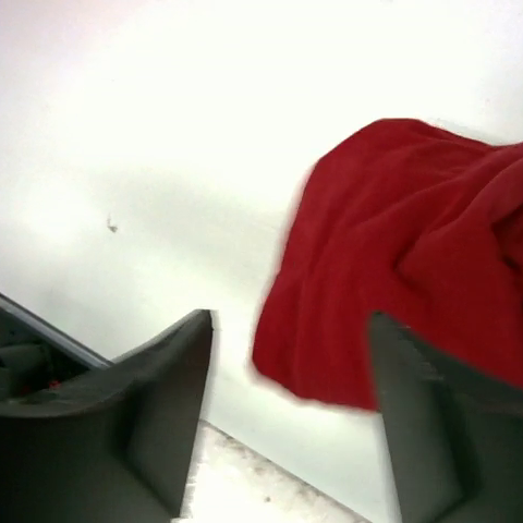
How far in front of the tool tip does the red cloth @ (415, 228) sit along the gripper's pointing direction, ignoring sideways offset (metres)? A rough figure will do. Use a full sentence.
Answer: Only counting the approach direction, the red cloth @ (415, 228) is forward of the fingertip plane by 0.13 m.
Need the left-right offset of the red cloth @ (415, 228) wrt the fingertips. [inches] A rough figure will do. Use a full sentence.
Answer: The TCP must translate sideways to align with the red cloth @ (415, 228), by 3 in right.
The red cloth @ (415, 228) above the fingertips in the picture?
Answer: Yes.
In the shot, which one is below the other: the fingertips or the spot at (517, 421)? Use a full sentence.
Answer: The spot at (517, 421) appears below the fingertips in the shot.
